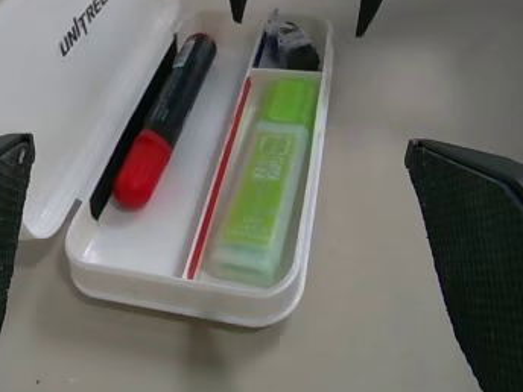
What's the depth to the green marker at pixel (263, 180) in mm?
253 mm.
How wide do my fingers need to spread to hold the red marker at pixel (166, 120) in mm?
17 mm.
